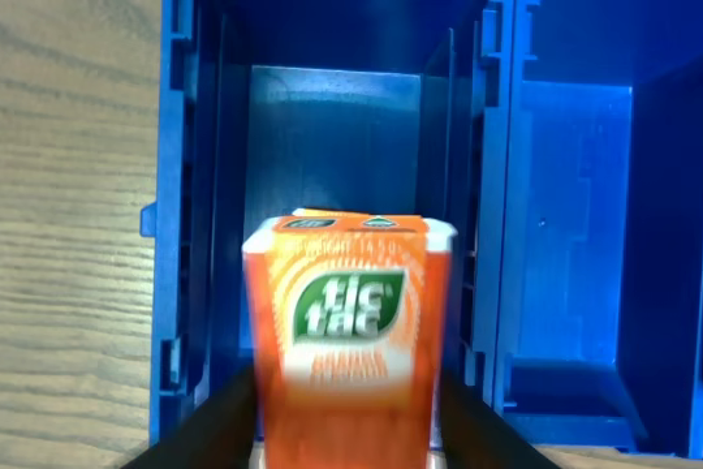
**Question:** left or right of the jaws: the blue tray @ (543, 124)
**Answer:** right

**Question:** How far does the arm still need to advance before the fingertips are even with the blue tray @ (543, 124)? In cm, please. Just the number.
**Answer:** 14.1

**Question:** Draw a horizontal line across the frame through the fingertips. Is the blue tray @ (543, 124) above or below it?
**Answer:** above

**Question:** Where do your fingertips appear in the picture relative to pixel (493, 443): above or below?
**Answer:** above

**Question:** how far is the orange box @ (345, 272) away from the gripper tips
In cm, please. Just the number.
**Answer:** 3.4

